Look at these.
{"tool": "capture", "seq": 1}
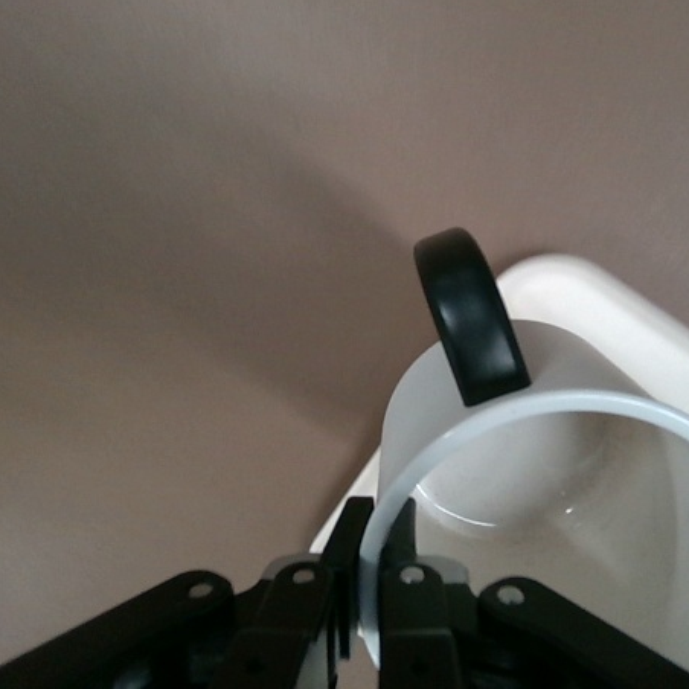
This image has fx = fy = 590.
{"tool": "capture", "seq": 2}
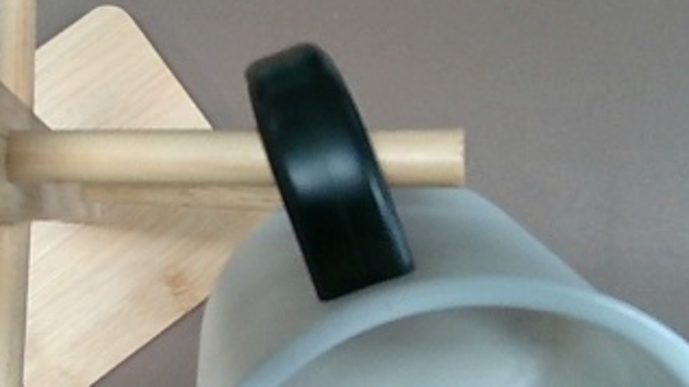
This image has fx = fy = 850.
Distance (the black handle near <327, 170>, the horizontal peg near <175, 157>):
38 mm
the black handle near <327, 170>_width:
15 mm
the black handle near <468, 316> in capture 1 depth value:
125 mm
